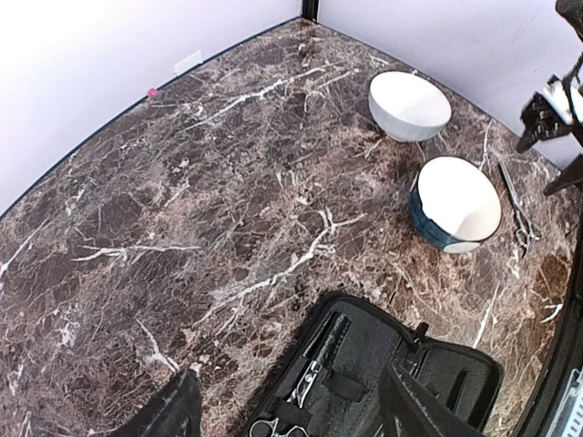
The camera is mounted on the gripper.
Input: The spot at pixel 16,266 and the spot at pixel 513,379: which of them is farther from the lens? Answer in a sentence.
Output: Comparing the spot at pixel 16,266 with the spot at pixel 513,379, the object at greater depth is the spot at pixel 16,266.
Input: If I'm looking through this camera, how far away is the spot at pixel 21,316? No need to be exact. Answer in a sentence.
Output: The distance between the lens and the spot at pixel 21,316 is 29 cm.
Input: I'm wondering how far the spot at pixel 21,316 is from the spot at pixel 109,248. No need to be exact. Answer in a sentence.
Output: The Euclidean distance from the spot at pixel 109,248 to the spot at pixel 21,316 measures 16 cm.
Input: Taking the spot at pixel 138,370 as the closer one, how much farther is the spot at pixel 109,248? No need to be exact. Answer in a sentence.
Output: The depth of the spot at pixel 109,248 exceeds that of the spot at pixel 138,370 by 6 cm.
